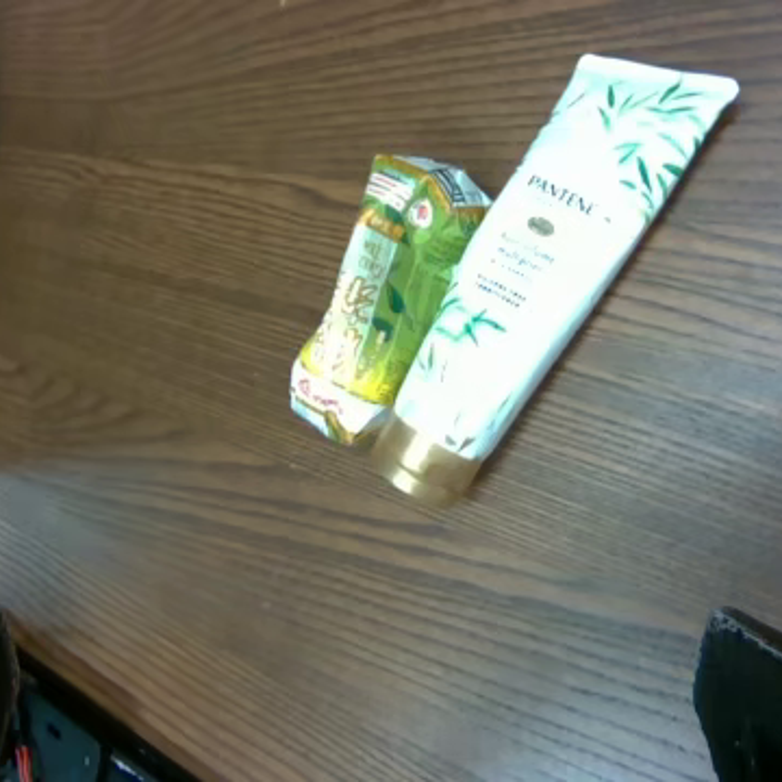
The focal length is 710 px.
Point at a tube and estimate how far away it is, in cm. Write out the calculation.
Pixel: (607, 159)
Opposite edges: (389, 479), (664, 69)
Size in pixels = sqrt((664 - 389)^2 + (479 - 69)^2) = 494 px
Actual size: about 21.2 cm
Depth = focal length * actual size / size in pixels = 710 * 21.2 / 494 = 30.5 cm
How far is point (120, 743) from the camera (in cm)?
44.7
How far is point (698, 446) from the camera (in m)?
0.296
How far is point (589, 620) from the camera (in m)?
0.315
